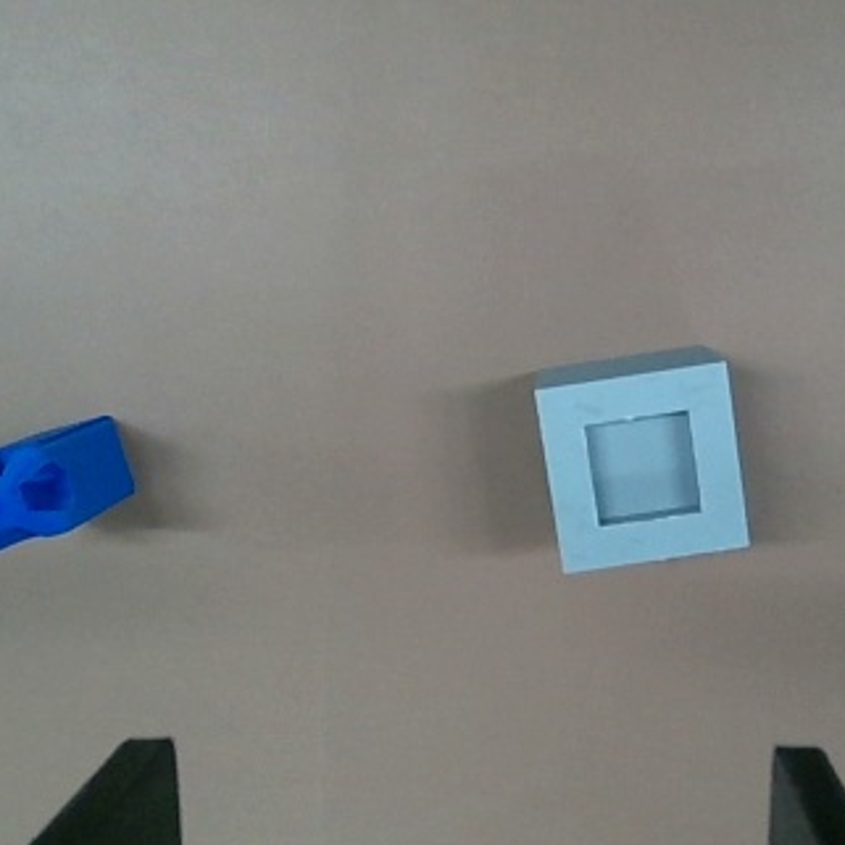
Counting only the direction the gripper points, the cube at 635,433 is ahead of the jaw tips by 332 mm.
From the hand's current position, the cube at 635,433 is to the right.
